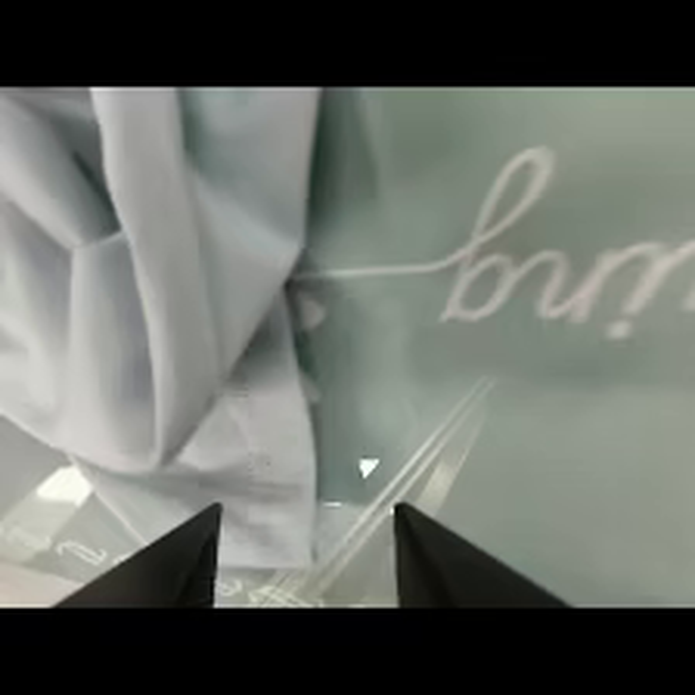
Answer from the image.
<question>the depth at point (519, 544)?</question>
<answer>7.8 inches.</answer>
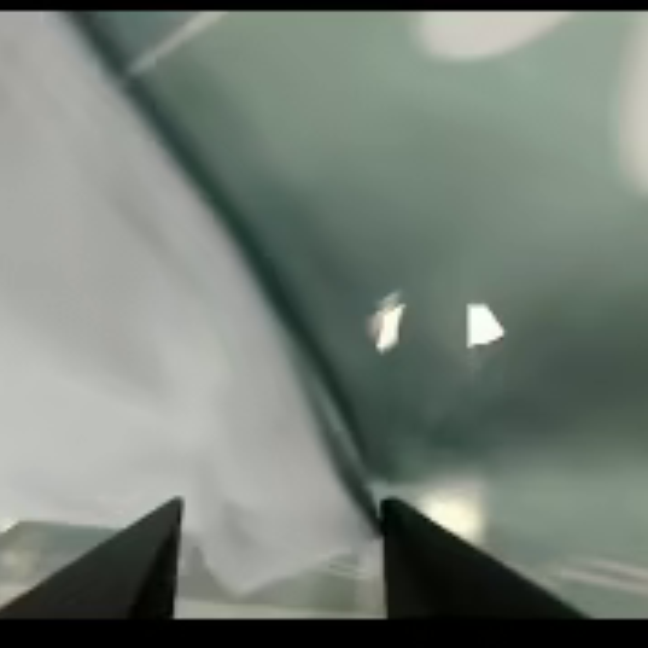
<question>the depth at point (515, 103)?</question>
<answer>4.7 inches.</answer>
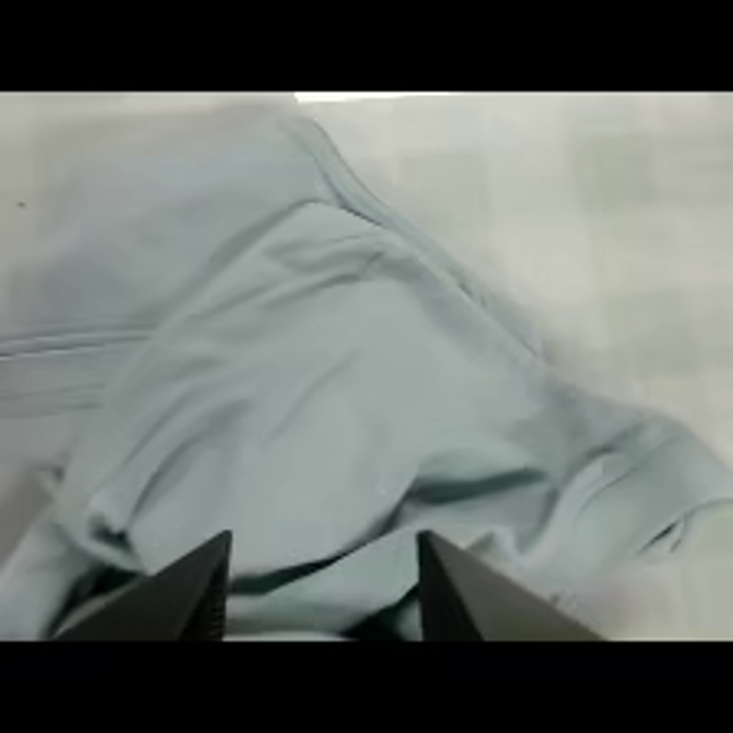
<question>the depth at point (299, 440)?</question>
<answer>12.9 inches.</answer>
